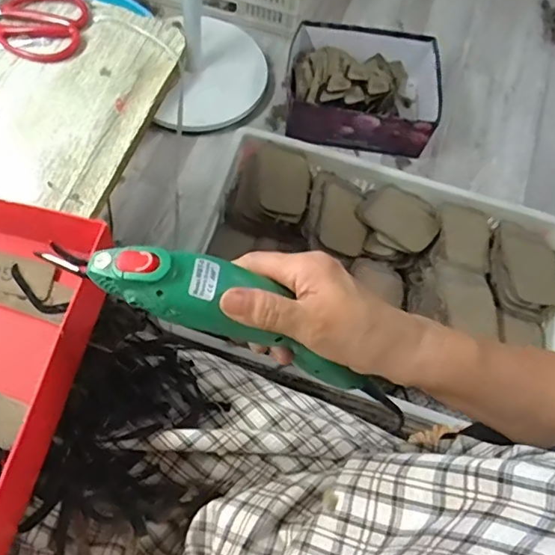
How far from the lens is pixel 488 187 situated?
4.266 ft

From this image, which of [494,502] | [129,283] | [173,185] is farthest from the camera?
[173,185]

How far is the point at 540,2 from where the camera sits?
1.459m

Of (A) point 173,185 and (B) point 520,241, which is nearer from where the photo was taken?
(B) point 520,241

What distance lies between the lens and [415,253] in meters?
0.950

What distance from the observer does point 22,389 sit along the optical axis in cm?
41.5

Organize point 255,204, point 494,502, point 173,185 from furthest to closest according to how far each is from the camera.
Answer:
point 173,185
point 255,204
point 494,502

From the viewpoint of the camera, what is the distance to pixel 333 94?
45.29 inches

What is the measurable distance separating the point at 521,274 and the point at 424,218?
0.180 metres

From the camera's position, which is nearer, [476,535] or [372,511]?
[476,535]

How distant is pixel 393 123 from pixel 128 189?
0.585 meters

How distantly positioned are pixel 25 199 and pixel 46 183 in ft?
0.083

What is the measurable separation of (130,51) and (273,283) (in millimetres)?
387

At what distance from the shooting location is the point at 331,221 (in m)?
0.930

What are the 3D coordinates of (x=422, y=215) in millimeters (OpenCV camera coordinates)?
(253, -109, 965)

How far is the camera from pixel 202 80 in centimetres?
126.6

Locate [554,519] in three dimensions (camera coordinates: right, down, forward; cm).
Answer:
(12.4, 10.9, 25.3)

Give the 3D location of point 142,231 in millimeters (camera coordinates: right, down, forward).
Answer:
(-286, -97, 1109)

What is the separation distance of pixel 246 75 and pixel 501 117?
590 millimetres

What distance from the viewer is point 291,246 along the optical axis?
96.2 cm

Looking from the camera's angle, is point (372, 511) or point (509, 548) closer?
point (509, 548)

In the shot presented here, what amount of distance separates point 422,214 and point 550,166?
0.466 m

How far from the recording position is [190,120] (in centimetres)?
128.6
